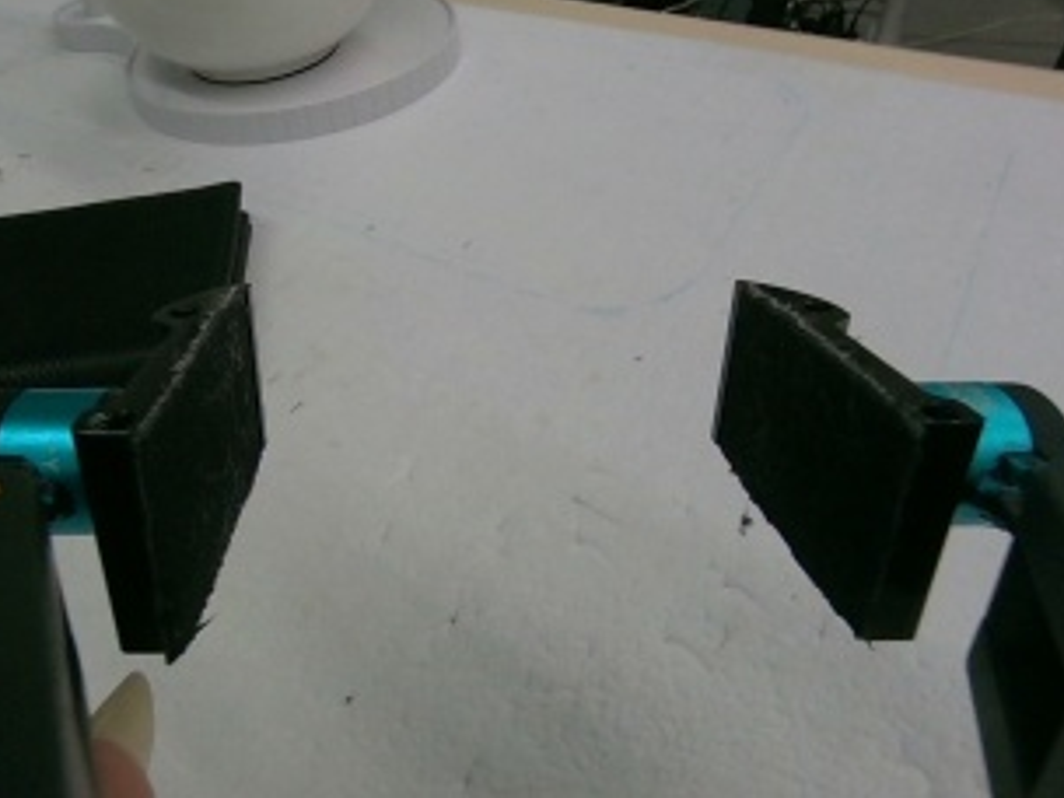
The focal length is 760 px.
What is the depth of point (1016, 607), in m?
0.070
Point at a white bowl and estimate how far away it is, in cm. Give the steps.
Pixel: (243, 19)
Edges: (117, 19), (358, 19)
Apparent size = 358 - 117 = 241 px
True size ≈ 10.4 cm
Distance = focal length × true size / apparent size = 760 × 10.4 / 241 = 32.8 cm
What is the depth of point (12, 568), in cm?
6.1
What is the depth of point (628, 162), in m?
0.293
